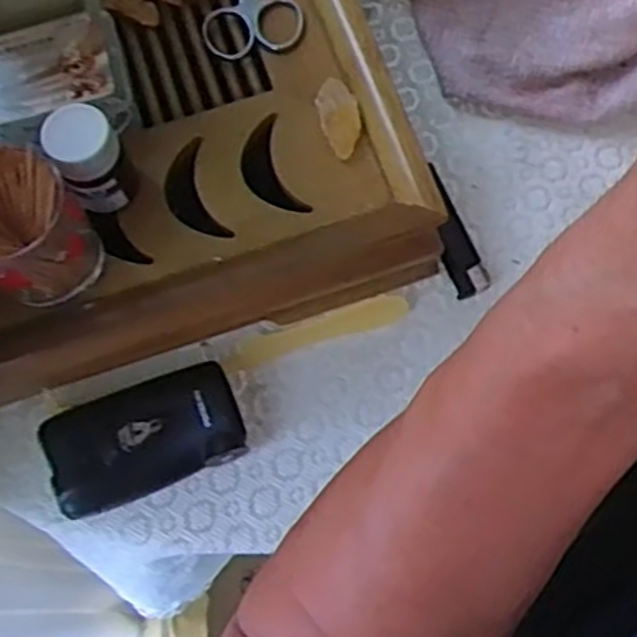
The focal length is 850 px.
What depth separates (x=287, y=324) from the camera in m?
0.423

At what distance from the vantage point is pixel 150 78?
0.400 m

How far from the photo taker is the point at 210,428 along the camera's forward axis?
1.270 feet

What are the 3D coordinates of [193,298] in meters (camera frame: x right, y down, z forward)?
(-0.055, -0.009, 0.374)

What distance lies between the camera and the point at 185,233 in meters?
0.376

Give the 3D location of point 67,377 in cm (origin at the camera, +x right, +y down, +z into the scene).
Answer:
(-11.8, 2.8, 40.2)

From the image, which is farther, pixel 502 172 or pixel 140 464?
pixel 502 172

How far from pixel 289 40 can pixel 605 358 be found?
267 mm

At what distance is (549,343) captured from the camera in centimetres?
20.4

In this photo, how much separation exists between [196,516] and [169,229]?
0.450ft

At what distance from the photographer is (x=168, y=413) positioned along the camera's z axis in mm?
393

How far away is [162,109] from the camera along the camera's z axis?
40.0 cm

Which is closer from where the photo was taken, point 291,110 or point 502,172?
point 291,110

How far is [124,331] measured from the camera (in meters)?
0.374

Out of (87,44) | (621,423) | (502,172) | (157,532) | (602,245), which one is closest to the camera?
(602,245)

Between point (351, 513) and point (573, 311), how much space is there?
0.128m

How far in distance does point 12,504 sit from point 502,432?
275 mm

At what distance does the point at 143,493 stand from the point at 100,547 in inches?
1.66

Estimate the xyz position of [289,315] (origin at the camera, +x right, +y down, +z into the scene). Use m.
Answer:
(-0.014, -0.002, 0.414)

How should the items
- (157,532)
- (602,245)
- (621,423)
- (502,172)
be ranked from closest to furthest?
(602,245)
(621,423)
(157,532)
(502,172)

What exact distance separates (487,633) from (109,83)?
0.878 feet

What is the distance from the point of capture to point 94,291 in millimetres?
372
